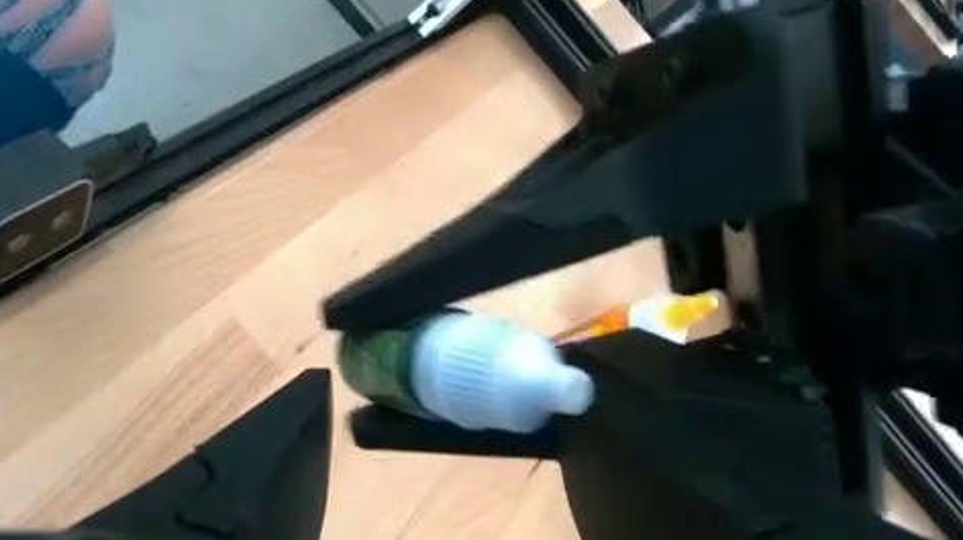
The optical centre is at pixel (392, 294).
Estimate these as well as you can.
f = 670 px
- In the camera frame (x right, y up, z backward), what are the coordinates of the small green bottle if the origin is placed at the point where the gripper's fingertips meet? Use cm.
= (-1.1, 0.7, 0.0)
